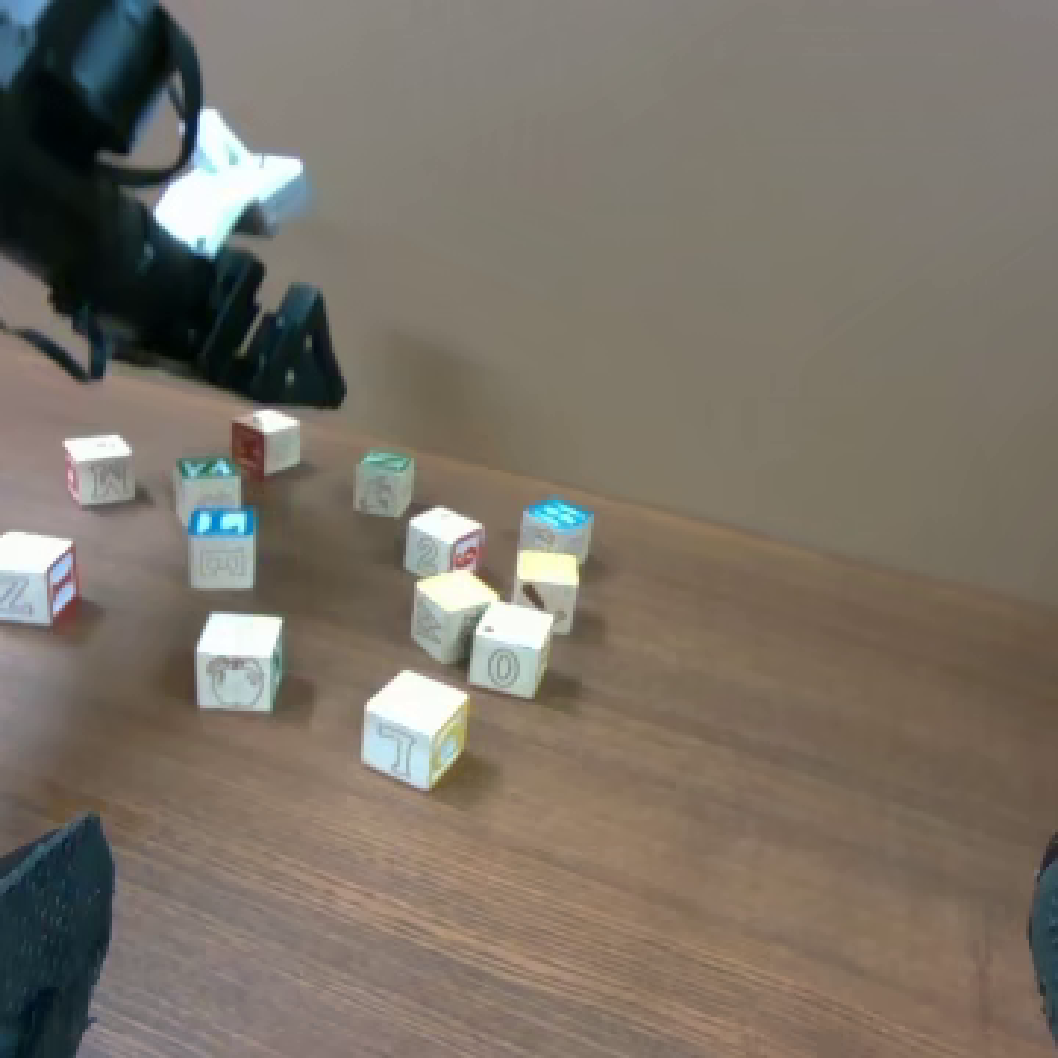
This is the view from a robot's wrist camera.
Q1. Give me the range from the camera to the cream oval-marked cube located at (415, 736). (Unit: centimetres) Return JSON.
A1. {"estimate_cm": 35.6}

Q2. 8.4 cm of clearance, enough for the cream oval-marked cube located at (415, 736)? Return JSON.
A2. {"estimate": true}

